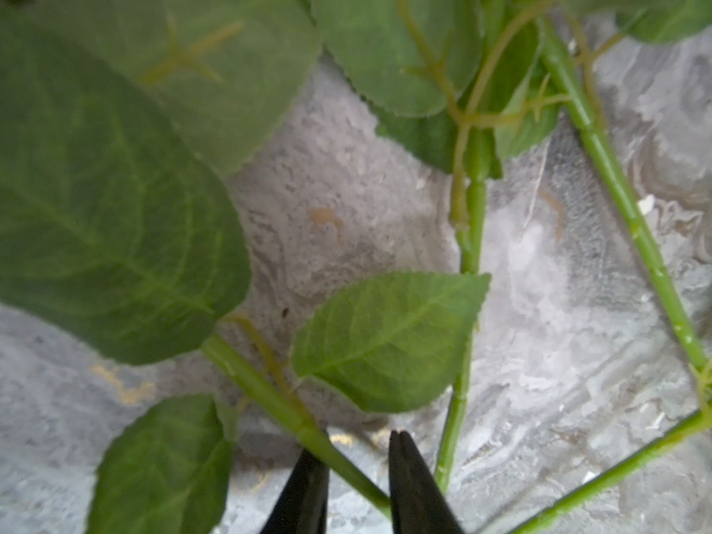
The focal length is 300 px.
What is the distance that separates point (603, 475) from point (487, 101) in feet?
0.500

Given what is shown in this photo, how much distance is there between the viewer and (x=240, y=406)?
0.076 m

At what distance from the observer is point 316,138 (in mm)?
68

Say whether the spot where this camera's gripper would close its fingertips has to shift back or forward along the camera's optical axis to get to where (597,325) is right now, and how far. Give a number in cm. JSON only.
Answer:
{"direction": "forward", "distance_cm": 2.0}

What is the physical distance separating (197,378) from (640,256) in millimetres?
151

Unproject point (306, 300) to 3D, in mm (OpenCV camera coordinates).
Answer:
(-13, 8, 77)

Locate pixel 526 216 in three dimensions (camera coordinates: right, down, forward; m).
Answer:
(0.052, -0.014, 0.090)

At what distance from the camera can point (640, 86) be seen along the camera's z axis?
0.290 ft

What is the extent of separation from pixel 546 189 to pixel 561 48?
0.109ft

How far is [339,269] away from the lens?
78 millimetres

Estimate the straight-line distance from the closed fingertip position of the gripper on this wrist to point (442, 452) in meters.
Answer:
0.033

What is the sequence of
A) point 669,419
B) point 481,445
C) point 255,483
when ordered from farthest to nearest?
point 669,419
point 481,445
point 255,483

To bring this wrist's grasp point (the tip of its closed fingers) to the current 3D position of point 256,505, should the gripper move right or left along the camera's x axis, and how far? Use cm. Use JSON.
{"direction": "left", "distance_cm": 3.2}

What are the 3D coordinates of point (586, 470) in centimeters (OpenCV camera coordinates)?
(11.3, 9.3, 14.3)

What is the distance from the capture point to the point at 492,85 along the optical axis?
6.5 centimetres

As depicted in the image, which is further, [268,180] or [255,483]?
[255,483]

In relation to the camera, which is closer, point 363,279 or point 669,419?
point 363,279

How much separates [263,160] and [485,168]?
5.2cm

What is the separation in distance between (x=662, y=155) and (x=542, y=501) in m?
0.146

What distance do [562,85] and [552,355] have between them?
8.6 centimetres

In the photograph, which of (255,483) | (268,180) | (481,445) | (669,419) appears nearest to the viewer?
(268,180)

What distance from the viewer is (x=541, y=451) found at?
0.127 metres

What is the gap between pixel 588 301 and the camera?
0.109 meters

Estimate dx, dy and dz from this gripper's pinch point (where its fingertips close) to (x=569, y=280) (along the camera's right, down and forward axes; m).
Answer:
(0.073, -0.048, 0.009)

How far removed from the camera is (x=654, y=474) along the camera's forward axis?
0.546 feet

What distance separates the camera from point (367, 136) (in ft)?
0.232

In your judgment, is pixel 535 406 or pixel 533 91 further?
pixel 535 406
